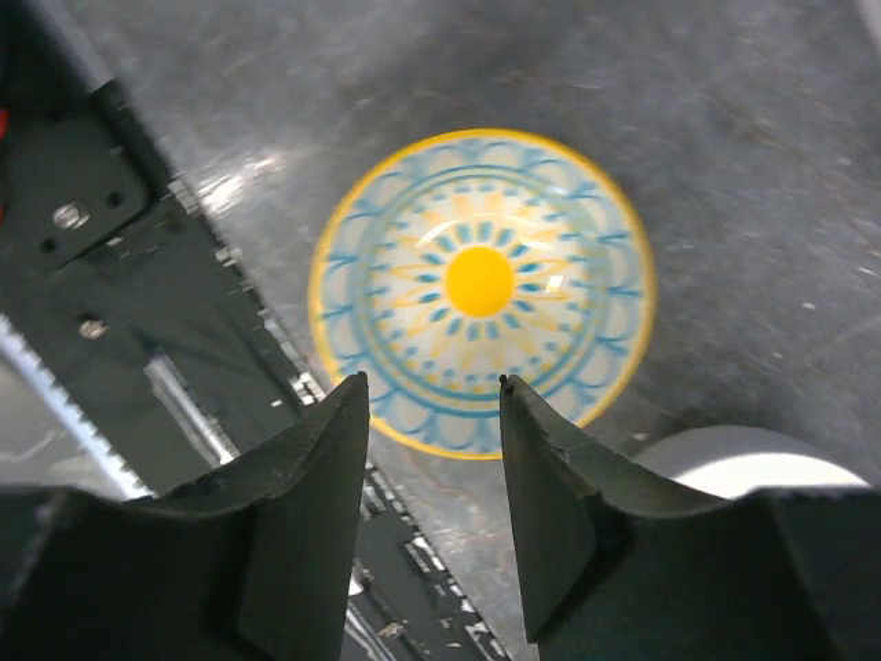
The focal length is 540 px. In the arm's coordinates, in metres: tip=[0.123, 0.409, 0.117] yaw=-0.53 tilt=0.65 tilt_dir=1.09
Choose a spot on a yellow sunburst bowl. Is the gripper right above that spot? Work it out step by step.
Yellow sunburst bowl: pixel (482, 282)
Spot straight below the gripper: (443, 319)
Offset right in the image ≈ 0.017 m
Offset up in the image ≈ 0.016 m
Image right, in the arm's axes = (cos(yaw), sin(yaw)) = (cos(-0.53), sin(-0.53)) = (0.863, -0.506)
Image up, in the arm's axes = (-sin(yaw), cos(yaw)) = (0.506, 0.863)
Move = offset right · image right + offset up · image up = 0.017 · (0.863, -0.506) + 0.016 · (0.506, 0.863) = (0.023, 0.005) m
Target = tip + move = (0.123, 0.409) + (0.023, 0.005) = (0.146, 0.414) m
Distance to move = √(0.023² + 0.005²) = 0.024 m
Lined up (within 0.02 m)? 0.024 ≥ 0.02, so no
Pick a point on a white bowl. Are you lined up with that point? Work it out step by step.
White bowl: pixel (750, 462)
Spot straight below the gripper: (443, 319)
Offset right in the image ≈ 0.115 m
Offset up in the image ≈ -0.042 m
Image right, in the arm's axes = (cos(yaw), sin(yaw)) = (cos(-0.53), sin(-0.53)) = (0.863, -0.506)
Image up, in the arm's axes = (-sin(yaw), cos(yaw)) = (0.506, 0.863)
Move = offset right · image right + offset up · image up = 0.115 · (0.863, -0.506) + (-0.042) · (0.506, 0.863) = (0.078, -0.094) m
Target = tip + move = (0.123, 0.409) + (0.078, -0.094) = (0.201, 0.315) m
Distance to move = √(0.078² + (-0.094)²) = 0.122 m
Lined up (within 0.02 m)? 0.122 ≥ 0.02, so no
